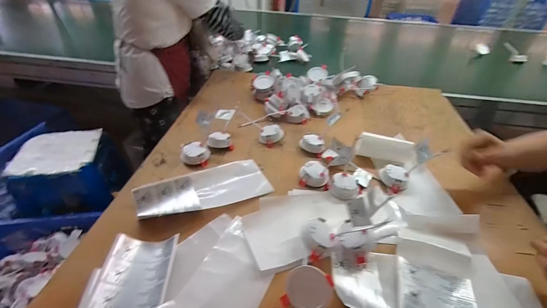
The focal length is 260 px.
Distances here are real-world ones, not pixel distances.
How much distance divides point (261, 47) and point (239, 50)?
181 millimetres

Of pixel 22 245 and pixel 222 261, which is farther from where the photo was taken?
pixel 22 245

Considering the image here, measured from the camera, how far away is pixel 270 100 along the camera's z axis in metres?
0.86

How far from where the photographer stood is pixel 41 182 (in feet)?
3.21

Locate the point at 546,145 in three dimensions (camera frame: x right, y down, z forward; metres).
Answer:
(0.623, -0.020, 0.594)

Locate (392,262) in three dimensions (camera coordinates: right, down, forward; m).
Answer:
(0.222, 0.202, 0.486)

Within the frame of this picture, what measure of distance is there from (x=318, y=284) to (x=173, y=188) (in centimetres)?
37.5

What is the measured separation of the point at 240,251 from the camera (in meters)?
0.50

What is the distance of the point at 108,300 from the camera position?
41.7 centimetres

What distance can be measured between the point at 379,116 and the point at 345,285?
2.036ft

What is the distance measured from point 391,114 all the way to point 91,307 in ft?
3.07

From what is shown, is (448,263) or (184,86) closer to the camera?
(448,263)

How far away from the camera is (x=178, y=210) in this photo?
1.855 feet

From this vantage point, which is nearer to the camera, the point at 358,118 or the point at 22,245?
the point at 358,118

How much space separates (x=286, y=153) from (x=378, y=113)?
0.40 metres

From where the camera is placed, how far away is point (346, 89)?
95.1 centimetres

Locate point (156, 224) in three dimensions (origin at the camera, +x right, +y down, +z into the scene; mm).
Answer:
(-244, 146, 542)

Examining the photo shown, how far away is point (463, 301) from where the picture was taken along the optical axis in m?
0.44

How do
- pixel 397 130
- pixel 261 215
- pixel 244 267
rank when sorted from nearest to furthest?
pixel 244 267 < pixel 261 215 < pixel 397 130

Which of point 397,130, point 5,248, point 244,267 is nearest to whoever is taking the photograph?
point 244,267

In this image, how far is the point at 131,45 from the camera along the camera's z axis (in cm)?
88.1

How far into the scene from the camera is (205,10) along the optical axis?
0.92 metres

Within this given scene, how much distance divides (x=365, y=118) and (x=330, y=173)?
1.150 ft
